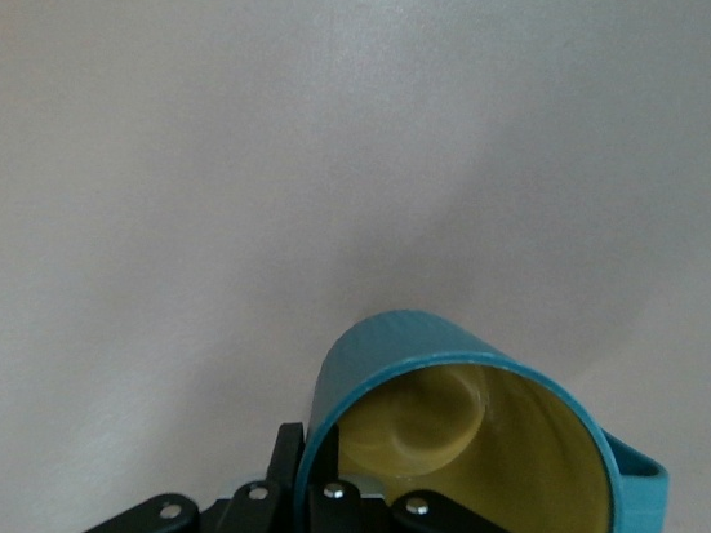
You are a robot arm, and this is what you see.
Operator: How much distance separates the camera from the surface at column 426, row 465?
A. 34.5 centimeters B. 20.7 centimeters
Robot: B
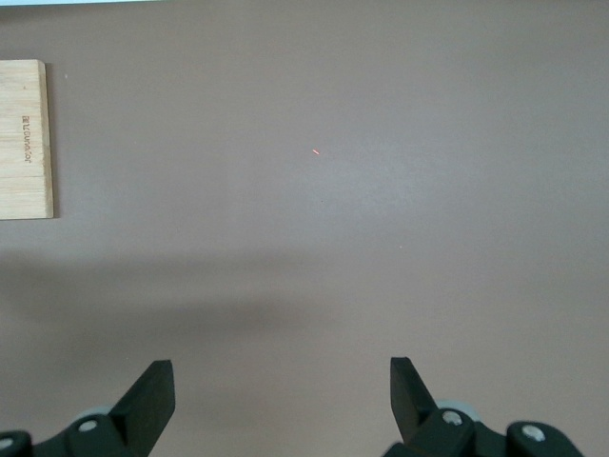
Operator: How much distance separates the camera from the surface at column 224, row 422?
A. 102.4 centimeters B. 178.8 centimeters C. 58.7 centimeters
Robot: C
